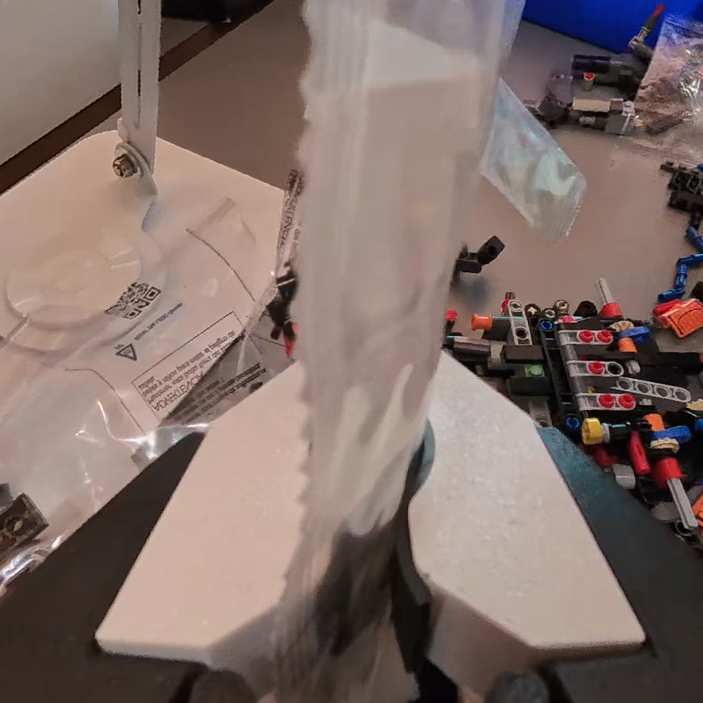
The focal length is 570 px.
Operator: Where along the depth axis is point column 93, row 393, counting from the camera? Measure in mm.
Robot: 255 millimetres.
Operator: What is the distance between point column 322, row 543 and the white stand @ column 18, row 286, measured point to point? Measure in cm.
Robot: 26.5 centimetres.
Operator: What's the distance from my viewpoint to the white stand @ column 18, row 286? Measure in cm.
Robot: 28.2 centimetres.
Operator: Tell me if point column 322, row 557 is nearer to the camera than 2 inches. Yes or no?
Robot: No.
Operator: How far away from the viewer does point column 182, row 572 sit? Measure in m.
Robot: 0.071 metres.
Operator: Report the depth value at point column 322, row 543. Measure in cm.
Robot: 7.3 centimetres.
